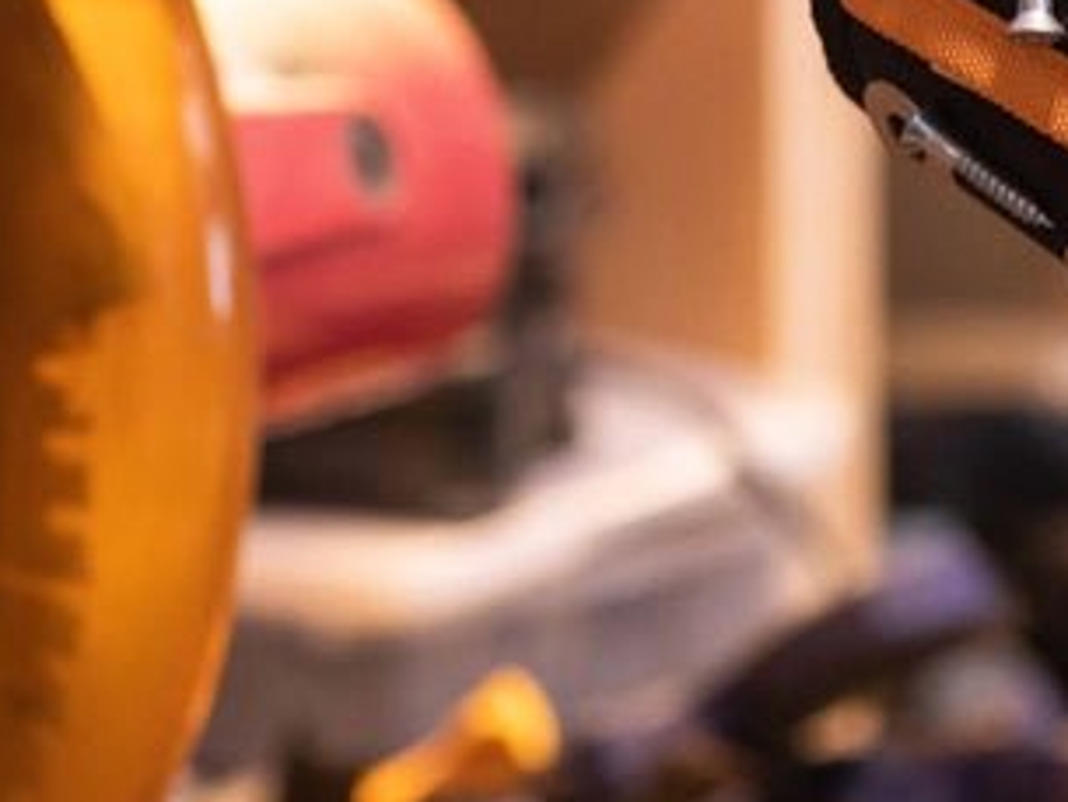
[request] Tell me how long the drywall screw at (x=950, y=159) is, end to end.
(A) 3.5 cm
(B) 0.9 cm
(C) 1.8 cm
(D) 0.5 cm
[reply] A
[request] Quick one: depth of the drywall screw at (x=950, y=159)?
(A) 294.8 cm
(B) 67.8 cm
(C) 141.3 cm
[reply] B
